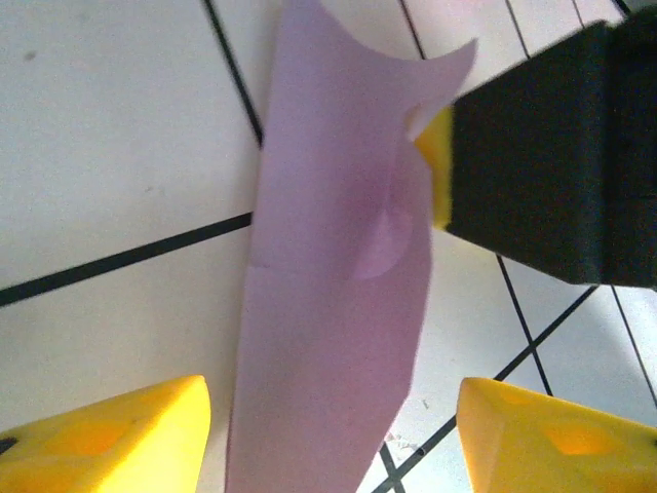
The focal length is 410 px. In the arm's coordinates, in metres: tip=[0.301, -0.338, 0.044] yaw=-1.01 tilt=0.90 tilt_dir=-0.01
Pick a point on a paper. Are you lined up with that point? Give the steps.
Paper: pixel (341, 264)
Where the gripper would land, going straight down: (267, 387)
Error right in the image ~ 0.026 m
Error up in the image ~ 0.040 m
Image right, in the arm's axes = (cos(yaw), sin(yaw)) = (cos(-1.01), sin(-1.01)) = (0.532, -0.847)
Image up, in the arm's axes = (-sin(yaw), cos(yaw)) = (0.847, 0.532)
Move = error right * image right + error up * image up = 0.026 * (0.532, -0.847) + 0.040 * (0.847, 0.532) = (0.048, -0.001) m
Target = tip + move = (0.301, -0.338) + (0.048, -0.001) = (0.349, -0.339) m
Distance to move = sqrt(0.048**2 + (-0.001)**2) = 0.048 m
Lined up (within 0.02 m)? 0.048 >= 0.02, so no
